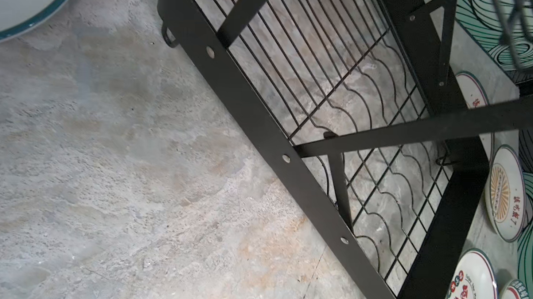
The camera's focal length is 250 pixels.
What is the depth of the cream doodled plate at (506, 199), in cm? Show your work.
True span ≈ 19.5 cm
Opposite edges: (499, 147), (510, 241)
Apparent span = √((510 - 499)² + (241 - 147)²) = 95 px
Depth = focal length × true span / apparent span = 250 × 19.5 / 95 = 51.3 cm
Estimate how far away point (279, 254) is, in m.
0.265
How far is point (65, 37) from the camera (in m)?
0.182
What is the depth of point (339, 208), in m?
0.212
